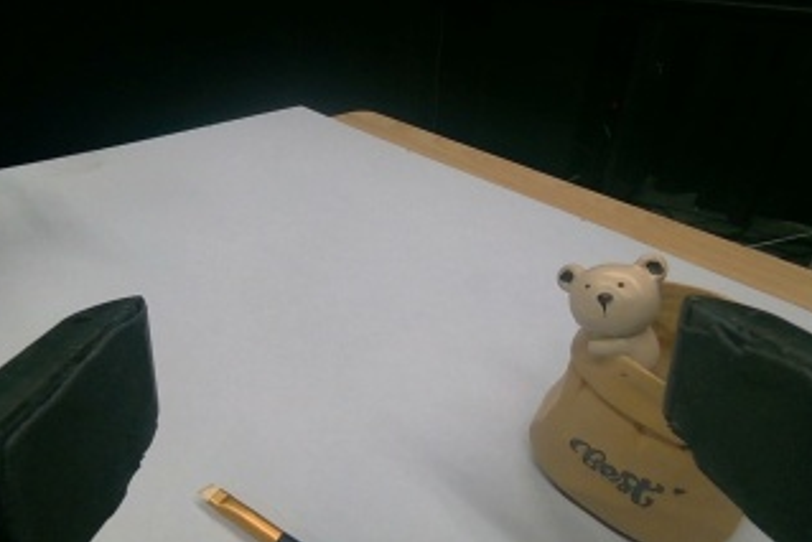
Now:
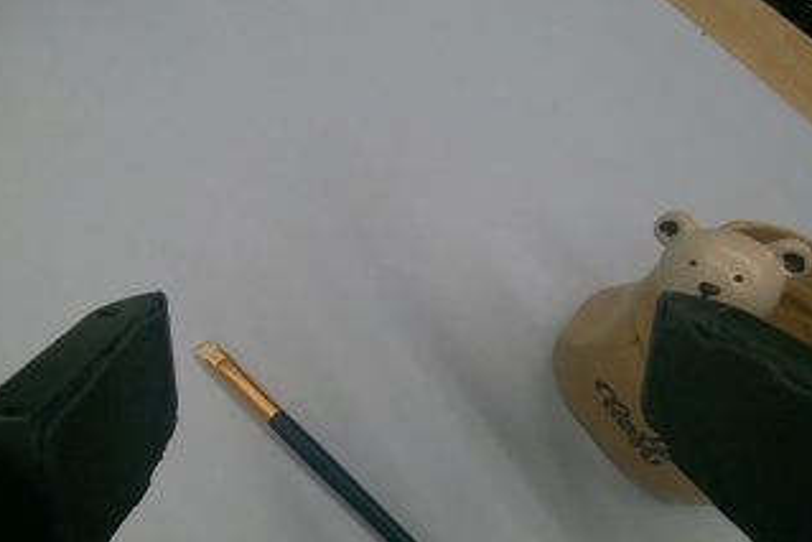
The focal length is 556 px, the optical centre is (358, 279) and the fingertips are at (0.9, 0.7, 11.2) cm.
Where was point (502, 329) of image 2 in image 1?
[480, 437]
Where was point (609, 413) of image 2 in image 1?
[590, 468]
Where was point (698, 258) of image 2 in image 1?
[590, 282]
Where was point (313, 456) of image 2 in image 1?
out of view
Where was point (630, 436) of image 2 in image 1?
[615, 483]
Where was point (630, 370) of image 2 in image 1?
[588, 411]
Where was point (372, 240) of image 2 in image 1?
[349, 387]
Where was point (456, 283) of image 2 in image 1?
[430, 408]
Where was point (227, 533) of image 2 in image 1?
out of view
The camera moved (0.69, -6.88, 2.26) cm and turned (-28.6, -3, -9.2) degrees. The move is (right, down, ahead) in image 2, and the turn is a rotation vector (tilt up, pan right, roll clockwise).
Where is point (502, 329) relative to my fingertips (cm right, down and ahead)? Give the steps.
In image 1: (480, 437)
Lens distortion: small
Without the rotation = (480, 437) rotated by (28.6, 3, 9.2) degrees = (504, 175)
Parallax in y = 175 - 329 = -154 px
Pixels from centre = 175 - 279 = -104 px
Depth = (focal length × move down - pixels from centre × move ahead) / parallax = (556 × (-6.88) - (-104) × 2.26) / (-154) = (-3825.28 - (-235.04)) / (-154) = -3590.24 / (-154) = 23.3 cm
Right of the camera = (x - centre x) × depth / focal length = (502 - 358) × 23.3 / 556 = 6.0 cm
Down from the camera = (y - centre y) × depth / focal length = (329 - 279) × 23.3 / 556 = 2.1 cm
Offset = (right, down, depth) - fingertips = (6.0, 2.1, 23.3) - (0.9, 0.7, 11.2) = (5.1, 1.4, 12.1) cm
Would the fingertips close on that exact spot? no
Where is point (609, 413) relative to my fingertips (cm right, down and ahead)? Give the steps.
In image 1: (590, 468)
Lens distortion: small
Without the rotation = (590, 468) rotated by (28.6, 3, 9.2) degrees = (601, 221)
Parallax in y = 221 - 413 = -192 px
Pixels from centre = 221 - 279 = -58 px
Depth = (focal length × move down - pixels from centre × move ahead) / parallax = (556 × (-6.88) - (-58) × 2.26) / (-192) = (-3825.28 - (-131.08)) / (-192) = -3694.2 / (-192) = 19.2 cm
Right of the camera = (x - centre x) × depth / focal length = (609 - 358) × 19.2 / 556 = 8.7 cm
Down from the camera = (y - centre y) × depth / focal length = (413 - 279) × 19.2 / 556 = 4.6 cm
Offset = (right, down, depth) - fingertips = (8.7, 4.6, 19.2) - (0.9, 0.7, 11.2) = (7.8, 3.9, 8.0) cm
Would the fingertips close on that exact spot? no
